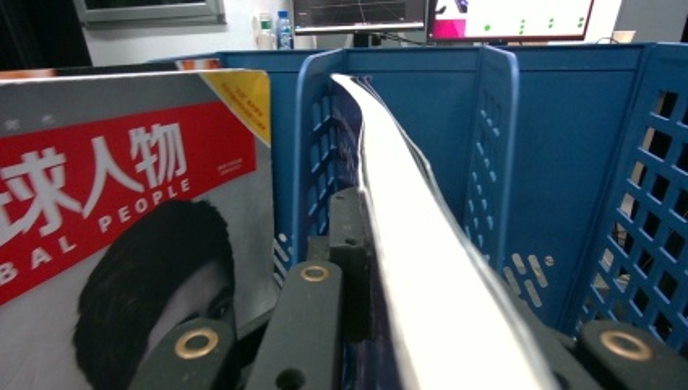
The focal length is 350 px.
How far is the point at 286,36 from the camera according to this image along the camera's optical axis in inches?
56.49

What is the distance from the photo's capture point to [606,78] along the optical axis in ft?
0.627

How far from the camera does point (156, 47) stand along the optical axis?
4.514 feet

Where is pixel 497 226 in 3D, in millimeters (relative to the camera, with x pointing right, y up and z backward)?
(60, -12, -137)

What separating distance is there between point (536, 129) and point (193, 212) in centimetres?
20.2

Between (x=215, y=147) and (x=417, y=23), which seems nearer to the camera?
(x=215, y=147)

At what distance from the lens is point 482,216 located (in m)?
0.173

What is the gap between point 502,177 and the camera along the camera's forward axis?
135 mm

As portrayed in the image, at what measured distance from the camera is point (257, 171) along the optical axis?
0.237 metres

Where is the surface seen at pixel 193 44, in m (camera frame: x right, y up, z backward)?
(-0.569, 0.575, -1.342)

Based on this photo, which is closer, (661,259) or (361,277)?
(361,277)

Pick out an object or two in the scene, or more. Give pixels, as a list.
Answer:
- red title band [106,195]

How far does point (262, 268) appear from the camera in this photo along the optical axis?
0.867ft

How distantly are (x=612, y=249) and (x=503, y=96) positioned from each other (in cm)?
13.2

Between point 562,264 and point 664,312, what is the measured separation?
3.16 inches

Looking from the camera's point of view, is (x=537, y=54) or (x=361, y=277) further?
(x=537, y=54)

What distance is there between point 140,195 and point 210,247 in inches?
2.35

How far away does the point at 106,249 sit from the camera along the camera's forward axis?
5.60 inches
